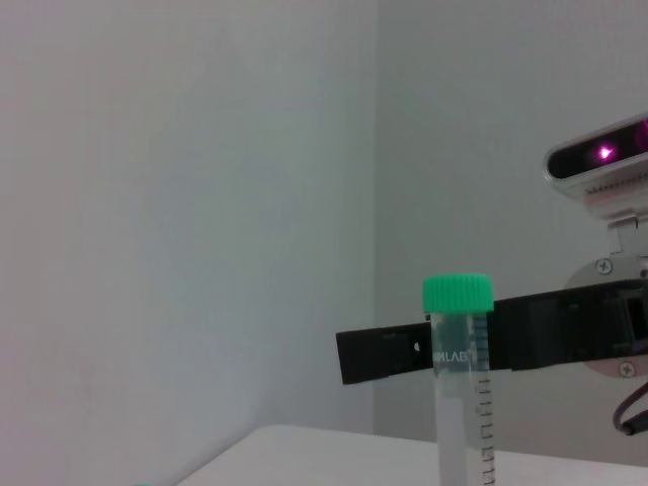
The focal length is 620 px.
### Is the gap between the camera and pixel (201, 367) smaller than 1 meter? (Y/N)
Y

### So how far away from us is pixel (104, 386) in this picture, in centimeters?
54.0 centimeters

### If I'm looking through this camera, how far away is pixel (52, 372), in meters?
0.494 meters

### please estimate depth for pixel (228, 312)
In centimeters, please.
69.5 centimeters

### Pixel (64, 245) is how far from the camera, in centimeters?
50.1 centimeters

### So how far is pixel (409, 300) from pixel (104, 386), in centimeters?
59.8 centimeters

